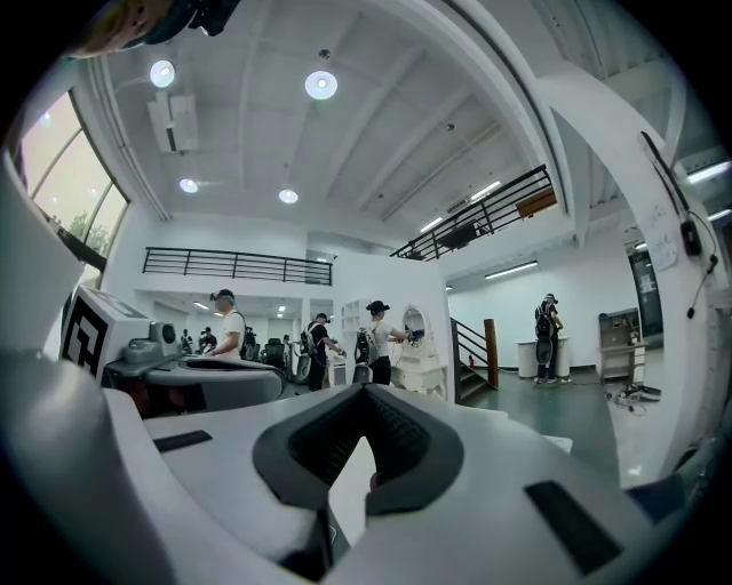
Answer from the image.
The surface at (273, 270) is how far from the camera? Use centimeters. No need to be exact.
483
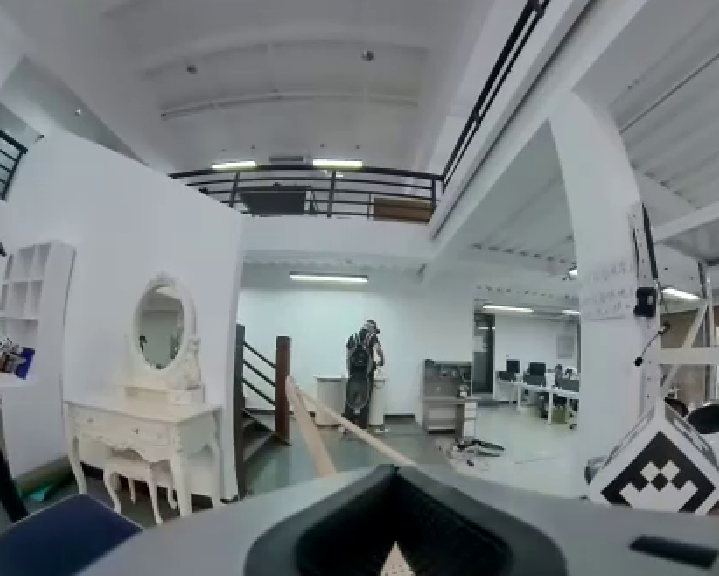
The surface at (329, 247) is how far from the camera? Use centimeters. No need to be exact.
341
